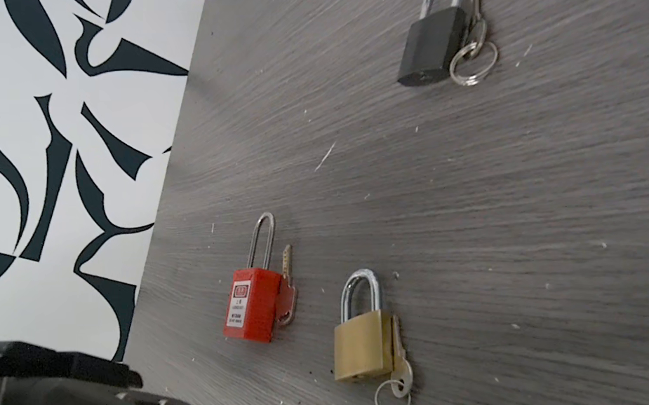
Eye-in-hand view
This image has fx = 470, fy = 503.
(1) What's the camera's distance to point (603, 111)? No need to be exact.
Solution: 17 cm.
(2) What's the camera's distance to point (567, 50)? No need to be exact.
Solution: 19 cm.
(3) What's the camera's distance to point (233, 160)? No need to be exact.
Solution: 47 cm.
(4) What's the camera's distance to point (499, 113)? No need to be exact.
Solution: 21 cm.
